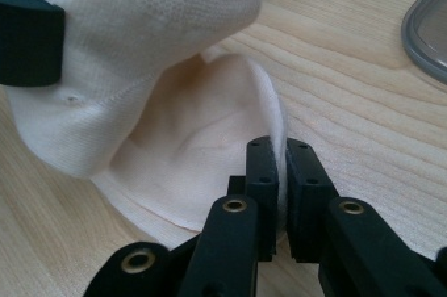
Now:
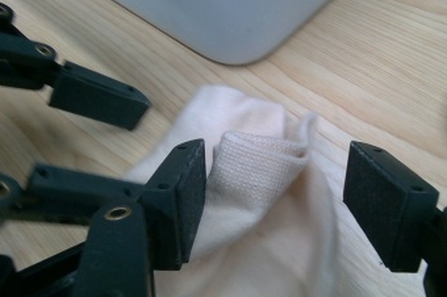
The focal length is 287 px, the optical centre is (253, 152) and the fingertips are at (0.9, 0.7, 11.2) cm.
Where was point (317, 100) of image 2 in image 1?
[271, 33]
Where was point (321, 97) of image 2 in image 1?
[276, 30]
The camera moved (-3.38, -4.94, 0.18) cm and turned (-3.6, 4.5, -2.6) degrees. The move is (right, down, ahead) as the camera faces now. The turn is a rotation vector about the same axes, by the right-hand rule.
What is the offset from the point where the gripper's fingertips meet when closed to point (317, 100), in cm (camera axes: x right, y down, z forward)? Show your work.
In image 1: (271, 33)
Lens distortion: small
Without the rotation = (271, 33) rotated by (3.6, -4.5, 2.6) degrees = (255, 12)
Disparity in y = 12 - 100 = -88 px
Pixels from centre = 12 - 152 = -140 px
Depth = (focal length × move down - pixels from centre × move ahead) / disparity = (287 × (-4.94) - (-140) × 0.18) / (-88) = (-1417.78 - (-25.2)) / (-88) = -1392.58 / (-88) = 15.8 cm
Right of the camera = (x - centre x) × depth / focal length = (317 - 253) × 15.8 / 287 = 3.5 cm
Down from the camera = (y - centre y) × depth / focal length = (100 - 152) × 15.8 / 287 = -2.9 cm
From the fingertips = (right, down, depth) - fingertips = (3.5, -2.9, 15.8) - (0.9, 0.7, 11.2) = (2.6, -3.6, 4.6) cm
If I closed now, would that point be between the fingertips? no
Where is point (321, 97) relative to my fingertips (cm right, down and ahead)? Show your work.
In image 1: (276, 30)
Lens distortion: small
Without the rotation = (276, 30) rotated by (3.6, -4.5, 2.6) degrees = (260, 9)
Disparity in y = 9 - 97 = -88 px
Pixels from centre = 9 - 152 = -143 px
Depth = (focal length × move down - pixels from centre × move ahead) / disparity = (287 × (-4.94) - (-143) × 0.18) / (-88) = (-1417.78 - (-25.74)) / (-88) = -1392.04 / (-88) = 15.8 cm
Right of the camera = (x - centre x) × depth / focal length = (321 - 253) × 15.8 / 287 = 3.7 cm
Down from the camera = (y - centre y) × depth / focal length = (97 - 152) × 15.8 / 287 = -3.0 cm
From the fingertips = (right, down, depth) - fingertips = (3.7, -3.0, 15.8) - (0.9, 0.7, 11.2) = (2.8, -3.7, 4.6) cm
If I closed now, would that point be between the fingertips? no
